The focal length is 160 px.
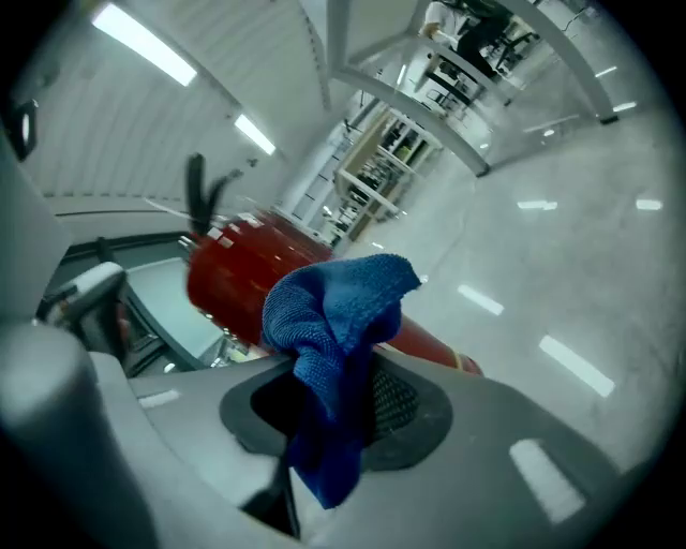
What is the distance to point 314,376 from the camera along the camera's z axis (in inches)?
2.67

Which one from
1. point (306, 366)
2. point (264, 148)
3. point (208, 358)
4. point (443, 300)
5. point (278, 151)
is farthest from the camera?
point (278, 151)

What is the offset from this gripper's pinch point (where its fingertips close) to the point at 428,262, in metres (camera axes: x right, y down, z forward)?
(0.315, -0.082, 0.427)

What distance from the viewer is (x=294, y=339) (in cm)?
7.4

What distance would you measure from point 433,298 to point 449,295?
53mm

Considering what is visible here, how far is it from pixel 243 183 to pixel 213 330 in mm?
2966

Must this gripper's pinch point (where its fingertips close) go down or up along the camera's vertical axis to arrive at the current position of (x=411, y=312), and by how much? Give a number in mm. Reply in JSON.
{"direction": "down", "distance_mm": 73}

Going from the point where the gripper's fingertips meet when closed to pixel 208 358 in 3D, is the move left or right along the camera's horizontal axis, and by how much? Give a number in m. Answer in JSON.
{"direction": "left", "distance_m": 1.113}

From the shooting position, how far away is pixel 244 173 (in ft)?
8.750

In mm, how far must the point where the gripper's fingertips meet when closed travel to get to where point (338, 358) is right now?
35

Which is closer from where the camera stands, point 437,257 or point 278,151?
point 437,257

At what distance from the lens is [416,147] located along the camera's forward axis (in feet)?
9.451

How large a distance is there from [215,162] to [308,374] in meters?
3.247

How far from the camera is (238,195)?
294.8 cm

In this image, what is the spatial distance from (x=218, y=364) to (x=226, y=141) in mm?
2997

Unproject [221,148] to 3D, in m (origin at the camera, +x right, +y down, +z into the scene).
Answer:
(-1.867, -1.901, 1.818)

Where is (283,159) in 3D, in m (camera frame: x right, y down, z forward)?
(-1.395, -2.693, 3.355)

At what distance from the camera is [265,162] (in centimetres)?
292.8

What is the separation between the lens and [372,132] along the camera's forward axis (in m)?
1.258

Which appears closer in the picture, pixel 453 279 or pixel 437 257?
pixel 453 279

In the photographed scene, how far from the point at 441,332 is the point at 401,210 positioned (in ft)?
4.250

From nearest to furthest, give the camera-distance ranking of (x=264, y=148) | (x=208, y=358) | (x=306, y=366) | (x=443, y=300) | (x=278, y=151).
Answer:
1. (x=306, y=366)
2. (x=443, y=300)
3. (x=208, y=358)
4. (x=264, y=148)
5. (x=278, y=151)

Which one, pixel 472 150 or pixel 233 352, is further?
pixel 233 352

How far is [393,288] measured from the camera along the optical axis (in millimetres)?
74

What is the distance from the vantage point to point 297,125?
2806 mm

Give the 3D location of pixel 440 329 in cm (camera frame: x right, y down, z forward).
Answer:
(22.3, 13.4, 32.1)

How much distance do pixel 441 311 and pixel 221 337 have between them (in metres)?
1.772
